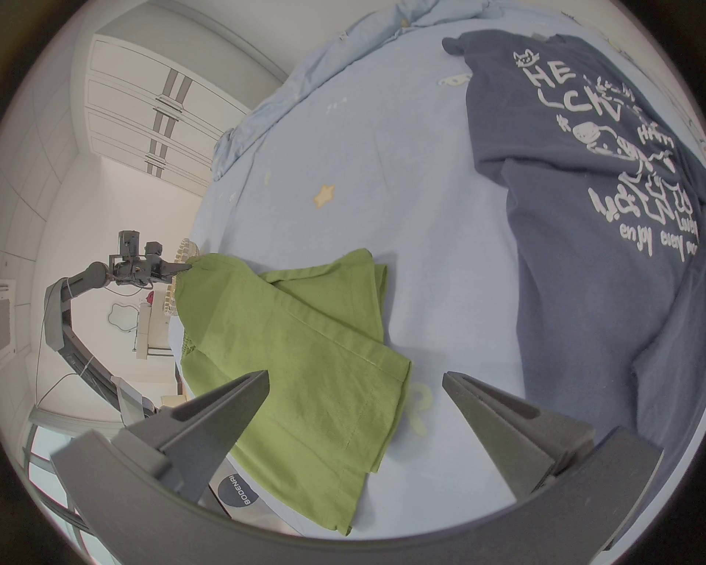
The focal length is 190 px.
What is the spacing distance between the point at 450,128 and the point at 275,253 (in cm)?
26.0

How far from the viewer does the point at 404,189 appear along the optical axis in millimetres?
159

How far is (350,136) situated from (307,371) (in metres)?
0.291

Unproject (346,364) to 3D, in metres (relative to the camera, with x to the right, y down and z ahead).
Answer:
(-0.004, 0.061, 0.135)

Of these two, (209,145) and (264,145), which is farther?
(209,145)

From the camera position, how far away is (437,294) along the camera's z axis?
125 millimetres

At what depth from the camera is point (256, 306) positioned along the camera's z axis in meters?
0.210

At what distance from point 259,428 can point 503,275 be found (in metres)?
0.287

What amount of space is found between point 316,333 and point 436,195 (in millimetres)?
153

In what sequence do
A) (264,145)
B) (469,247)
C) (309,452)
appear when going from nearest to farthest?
(469,247) < (309,452) < (264,145)

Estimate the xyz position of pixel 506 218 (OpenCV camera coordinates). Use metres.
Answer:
(0.107, -0.044, 0.106)

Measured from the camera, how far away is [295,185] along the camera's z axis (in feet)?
0.894

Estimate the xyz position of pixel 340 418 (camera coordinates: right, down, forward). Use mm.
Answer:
(-9, 102, 125)

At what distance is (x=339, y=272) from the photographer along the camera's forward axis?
0.545 ft

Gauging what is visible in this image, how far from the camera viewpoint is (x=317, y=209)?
0.736ft

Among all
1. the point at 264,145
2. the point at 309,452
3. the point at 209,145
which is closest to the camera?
the point at 309,452

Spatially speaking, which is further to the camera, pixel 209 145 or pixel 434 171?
pixel 209 145

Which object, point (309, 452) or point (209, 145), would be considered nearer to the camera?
point (309, 452)

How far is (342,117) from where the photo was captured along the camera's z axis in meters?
0.256

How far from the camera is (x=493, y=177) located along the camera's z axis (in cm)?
11.2

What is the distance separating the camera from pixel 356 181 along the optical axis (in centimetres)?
19.7

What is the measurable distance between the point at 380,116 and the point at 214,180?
3.410ft

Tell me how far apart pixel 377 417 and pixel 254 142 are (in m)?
0.857
